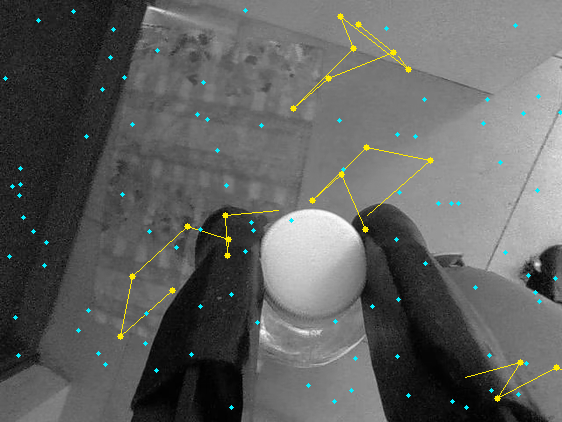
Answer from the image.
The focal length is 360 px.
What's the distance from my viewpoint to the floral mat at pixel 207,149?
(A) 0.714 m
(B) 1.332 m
(A) 0.714 m
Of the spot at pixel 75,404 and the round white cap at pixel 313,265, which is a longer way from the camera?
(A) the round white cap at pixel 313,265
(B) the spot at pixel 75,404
(B) the spot at pixel 75,404
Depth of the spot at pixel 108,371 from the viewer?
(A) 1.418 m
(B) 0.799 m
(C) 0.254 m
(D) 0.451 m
(B) 0.799 m
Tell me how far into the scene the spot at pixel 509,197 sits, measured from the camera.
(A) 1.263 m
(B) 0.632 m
(B) 0.632 m
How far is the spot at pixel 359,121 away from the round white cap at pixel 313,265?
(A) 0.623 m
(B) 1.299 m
(A) 0.623 m
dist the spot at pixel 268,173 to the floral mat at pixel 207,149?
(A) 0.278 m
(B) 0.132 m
(B) 0.132 m
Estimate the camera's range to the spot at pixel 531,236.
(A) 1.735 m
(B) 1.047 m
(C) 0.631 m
(C) 0.631 m
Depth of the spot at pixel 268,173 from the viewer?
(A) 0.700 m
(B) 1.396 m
(A) 0.700 m
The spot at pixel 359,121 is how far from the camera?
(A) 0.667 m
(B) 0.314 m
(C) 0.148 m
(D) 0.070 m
(A) 0.667 m
